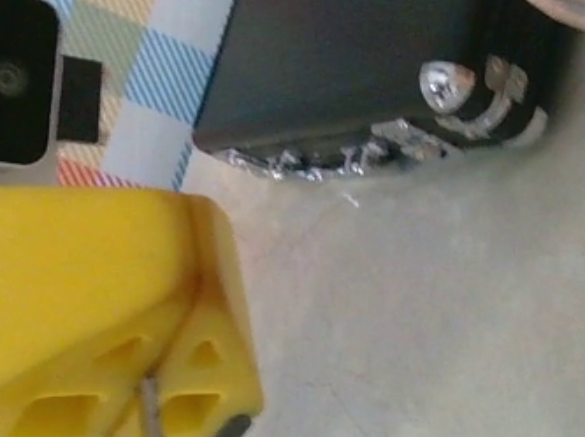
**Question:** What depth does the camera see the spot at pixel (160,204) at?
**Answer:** 88 millimetres

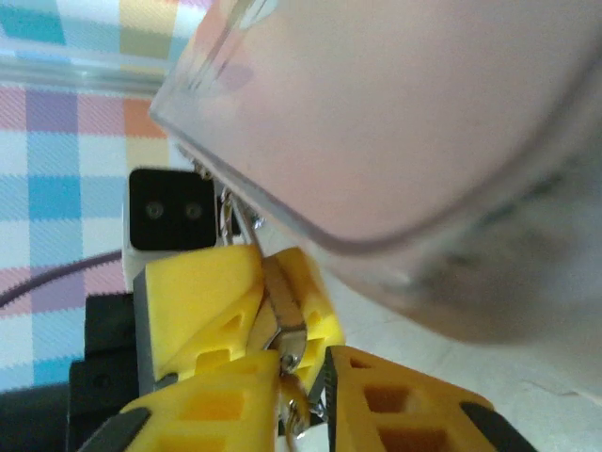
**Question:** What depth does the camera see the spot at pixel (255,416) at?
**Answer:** 61 millimetres

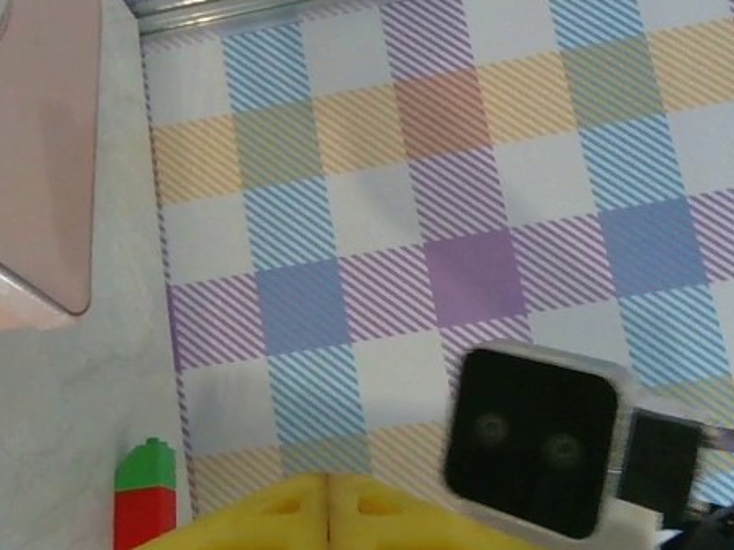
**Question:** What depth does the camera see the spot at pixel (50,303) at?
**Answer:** 204 millimetres

